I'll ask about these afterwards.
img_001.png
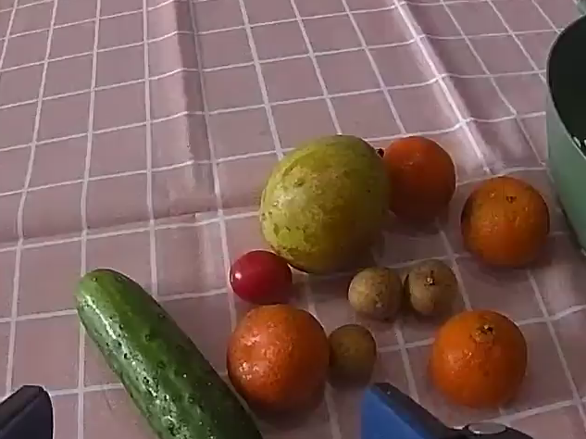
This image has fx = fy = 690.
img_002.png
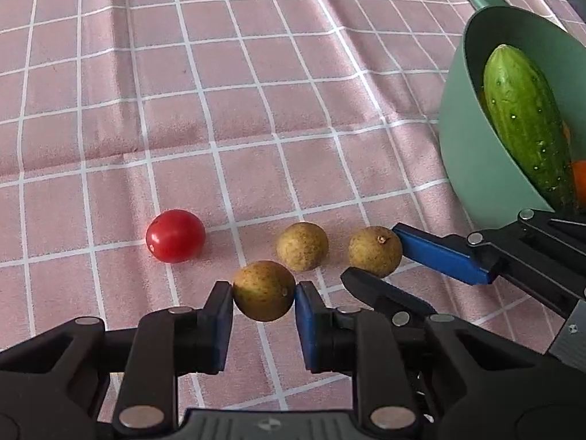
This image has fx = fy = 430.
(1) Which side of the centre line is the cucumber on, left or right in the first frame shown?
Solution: left
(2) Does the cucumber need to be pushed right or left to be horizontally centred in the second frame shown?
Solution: left
